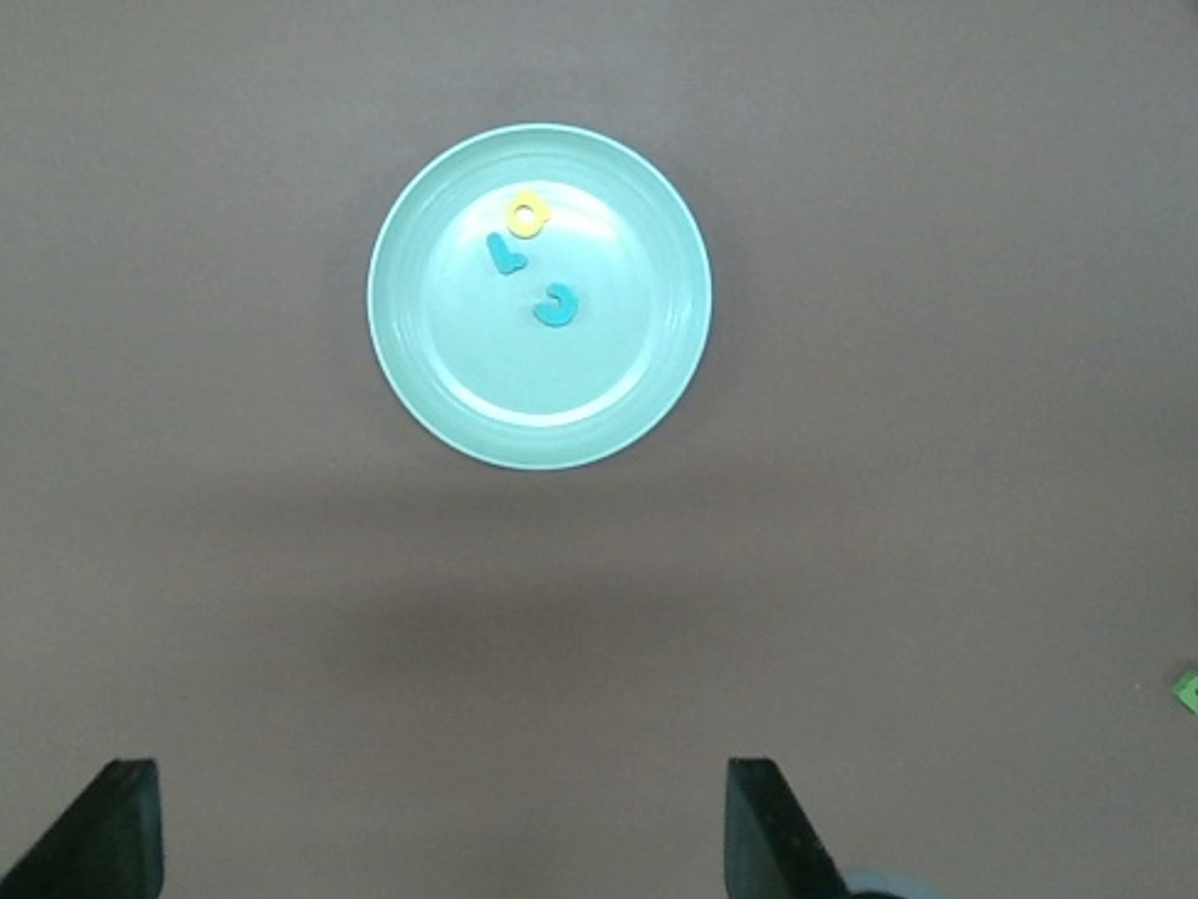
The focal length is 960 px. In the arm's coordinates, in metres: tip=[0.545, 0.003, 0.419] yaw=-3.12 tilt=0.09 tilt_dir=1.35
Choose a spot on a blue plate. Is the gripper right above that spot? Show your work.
Blue plate: pixel (539, 285)
Going straight down, the gripper lands at: (505, 399)
Error right in the picture ≈ 0.021 m
Error up in the picture ≈ 0.068 m
Picture right, in the arm's axes = (cos(yaw), sin(yaw)) = (cos(-3.12), sin(-3.12)) = (-1.000, -0.022)
Picture up, in the arm's axes = (-sin(yaw), cos(yaw)) = (0.022, -1.000)
Move = error right × picture right + error up × picture up = 0.021 × (-1.000, -0.022) + 0.068 × (0.022, -1.000) = (-0.020, -0.068) m
Goal = tip + move = (0.545, 0.003) + (-0.020, -0.068) = (0.525, -0.065) m
Length of the move = √((-0.020)² + (-0.068)²) = 0.071 m
Lined up (within 0.02 m)? 0.071 ≥ 0.02, so no
